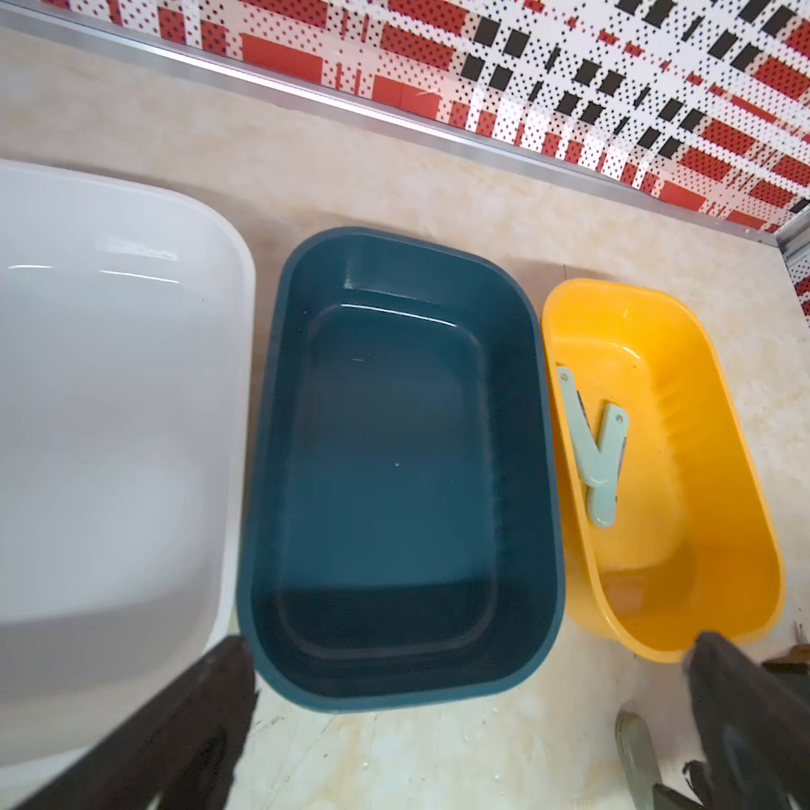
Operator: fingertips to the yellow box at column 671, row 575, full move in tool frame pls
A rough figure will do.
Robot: 159 millimetres right, 187 millimetres down, 197 millimetres forward
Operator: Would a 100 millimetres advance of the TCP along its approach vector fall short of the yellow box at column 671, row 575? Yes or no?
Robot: Yes
